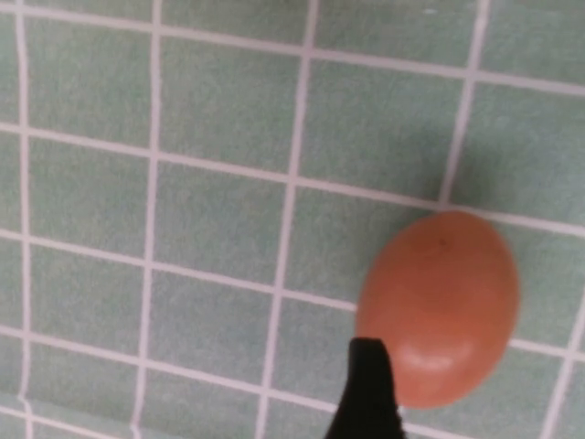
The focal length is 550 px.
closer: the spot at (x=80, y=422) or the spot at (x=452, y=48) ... The spot at (x=452, y=48).
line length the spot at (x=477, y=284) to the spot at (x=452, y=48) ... 2.7 inches.
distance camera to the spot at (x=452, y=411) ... 7.5 inches.
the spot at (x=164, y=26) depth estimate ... 6.9 inches.
